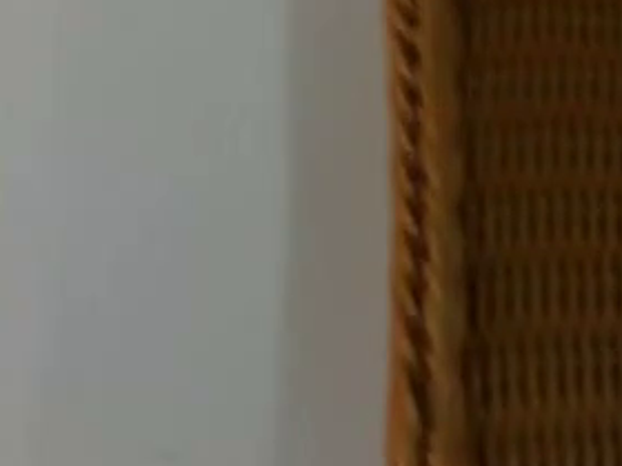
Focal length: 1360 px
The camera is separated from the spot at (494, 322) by 40 centimetres.
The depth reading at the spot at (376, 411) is 39 centimetres.
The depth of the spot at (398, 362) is 33 centimetres.
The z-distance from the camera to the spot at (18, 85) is 43 centimetres.
